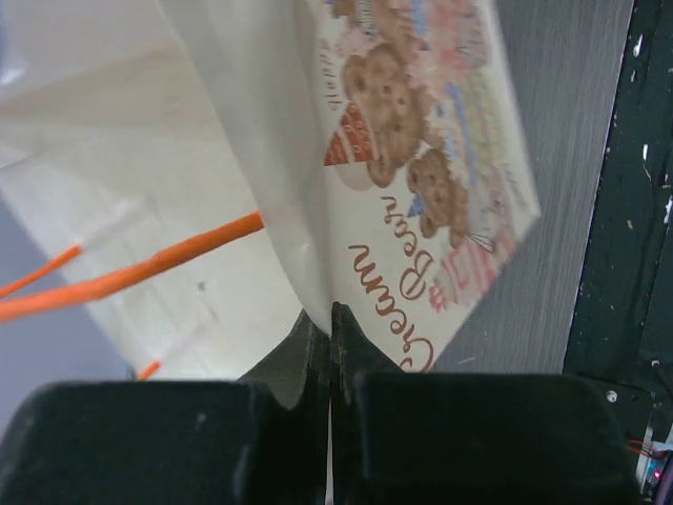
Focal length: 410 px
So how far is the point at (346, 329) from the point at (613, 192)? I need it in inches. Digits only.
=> 15.7
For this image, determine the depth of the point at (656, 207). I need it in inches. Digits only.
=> 15.1
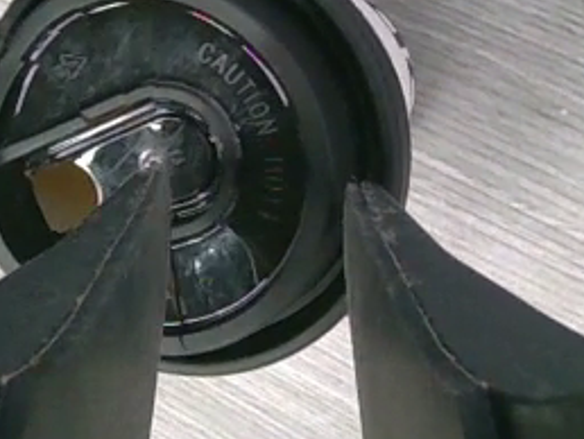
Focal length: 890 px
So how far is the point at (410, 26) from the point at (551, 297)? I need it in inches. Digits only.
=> 3.5
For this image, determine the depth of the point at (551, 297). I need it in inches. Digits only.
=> 10.6
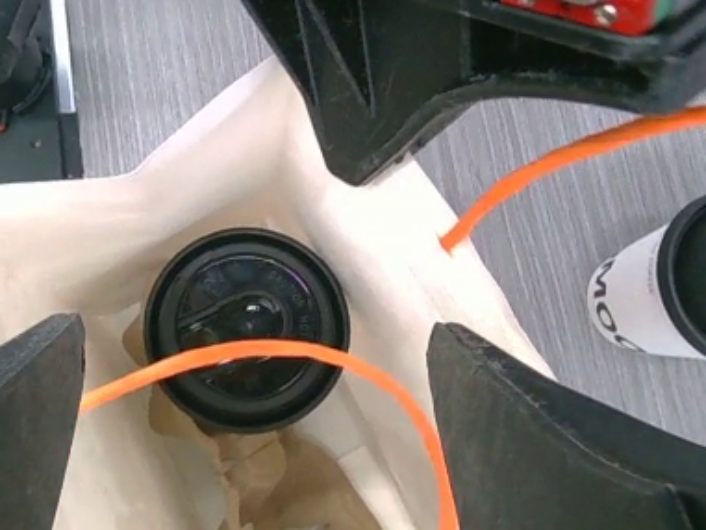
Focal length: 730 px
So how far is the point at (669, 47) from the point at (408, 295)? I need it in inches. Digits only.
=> 5.3
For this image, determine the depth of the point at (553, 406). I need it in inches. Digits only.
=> 3.9
